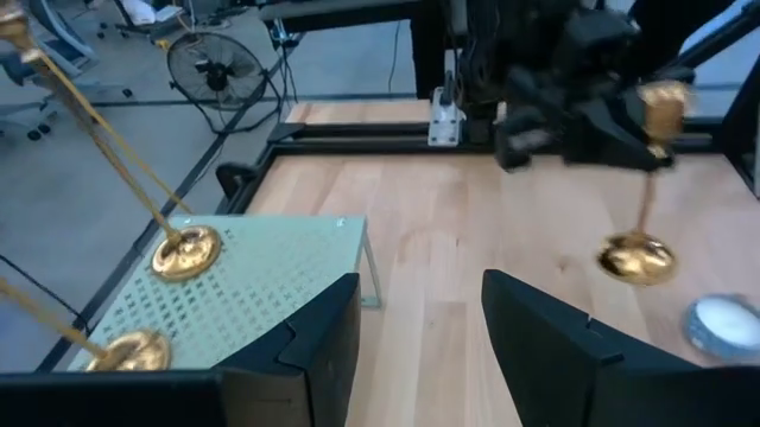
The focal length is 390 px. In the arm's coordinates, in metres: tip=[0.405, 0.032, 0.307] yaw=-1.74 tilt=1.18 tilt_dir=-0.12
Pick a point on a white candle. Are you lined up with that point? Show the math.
White candle: pixel (732, 322)
Going straight down, the gripper lands: below the picture
Gap right in the picture ≈ 0.296 m
Gap up in the picture ≈ 0.135 m
Picture right, in the arm's axes = (cos(yaw), sin(yaw)) = (cos(-1.74), sin(-1.74)) = (-0.168, -0.986)
Picture up, in the arm's axes = (-sin(yaw), cos(yaw)) = (0.986, -0.168)
Move = gap right * picture right + gap up * picture up = 0.296 * (-0.168, -0.986) + 0.135 * (0.986, -0.168) = (0.083, -0.315) m
Goal = tip + move = (0.405, 0.032) + (0.083, -0.315) = (0.488, -0.283) m
Length of the move = sqrt(0.083^2 + (-0.315)^2) = 0.326 m
Lined up (within 0.02 m)? 0.326 >= 0.02, so no
